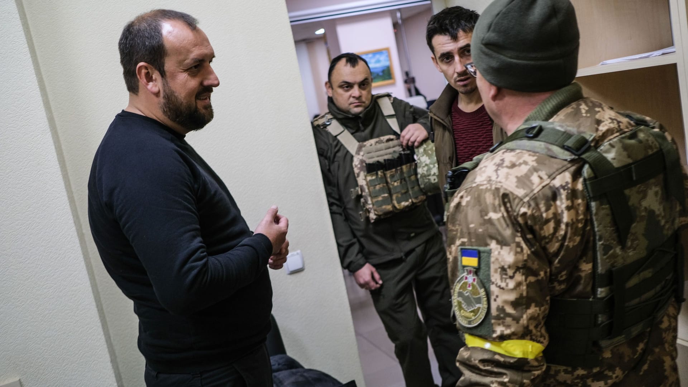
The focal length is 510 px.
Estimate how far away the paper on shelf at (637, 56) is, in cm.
149.3
